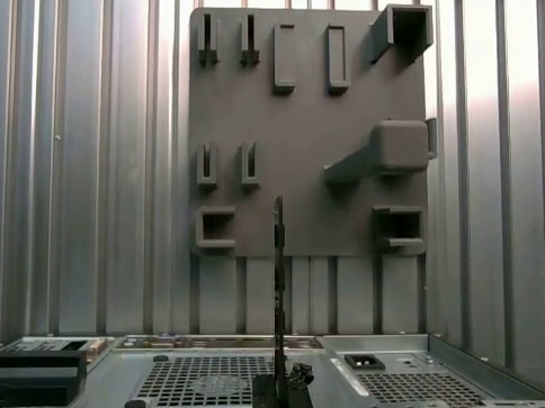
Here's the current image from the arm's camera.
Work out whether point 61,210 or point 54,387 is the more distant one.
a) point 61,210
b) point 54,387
a) point 61,210

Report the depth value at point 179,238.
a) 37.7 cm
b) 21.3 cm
a) 37.7 cm

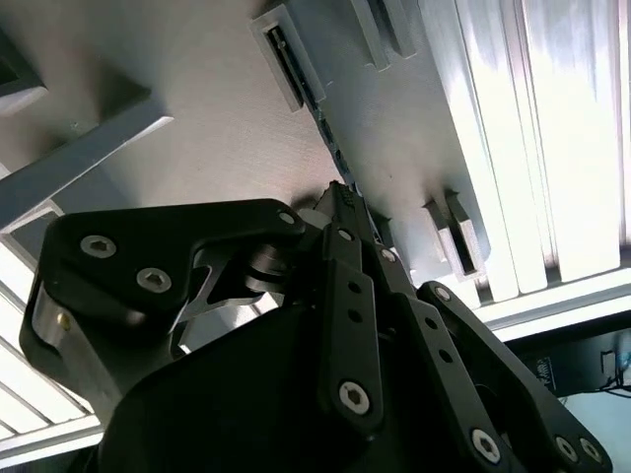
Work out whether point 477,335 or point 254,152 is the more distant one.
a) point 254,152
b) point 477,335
a) point 254,152

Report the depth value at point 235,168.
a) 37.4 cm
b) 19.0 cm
b) 19.0 cm

